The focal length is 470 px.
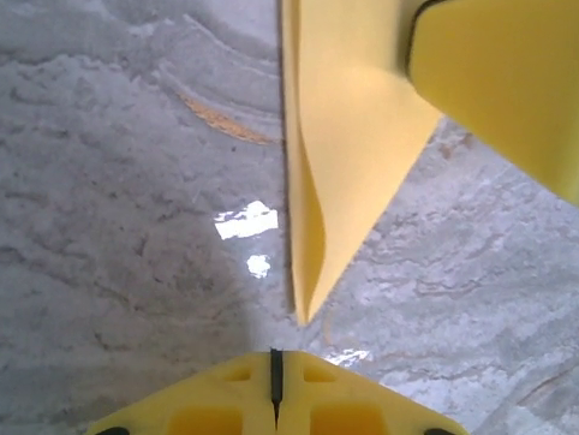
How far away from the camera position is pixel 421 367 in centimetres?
13.7

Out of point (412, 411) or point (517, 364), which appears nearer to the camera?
point (412, 411)

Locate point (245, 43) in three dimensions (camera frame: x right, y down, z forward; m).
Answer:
(-0.007, -0.028, 0.076)

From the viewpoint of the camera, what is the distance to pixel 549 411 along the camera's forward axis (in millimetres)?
202

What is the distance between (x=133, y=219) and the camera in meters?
0.076

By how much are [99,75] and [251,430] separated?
0.054 metres

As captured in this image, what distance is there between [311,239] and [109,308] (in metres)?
0.041

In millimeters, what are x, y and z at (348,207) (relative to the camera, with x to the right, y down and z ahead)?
(12, -2, 99)

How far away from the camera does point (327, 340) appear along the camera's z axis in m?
0.111

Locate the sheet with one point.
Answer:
(341,142)

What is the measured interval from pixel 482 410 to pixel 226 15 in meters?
0.157

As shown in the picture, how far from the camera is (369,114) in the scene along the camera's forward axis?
93 mm

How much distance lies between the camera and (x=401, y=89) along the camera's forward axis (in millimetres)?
95

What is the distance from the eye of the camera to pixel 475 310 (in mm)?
142

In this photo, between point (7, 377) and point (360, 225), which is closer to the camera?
point (7, 377)

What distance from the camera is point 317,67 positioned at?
0.083 meters

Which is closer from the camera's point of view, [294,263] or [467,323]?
[294,263]
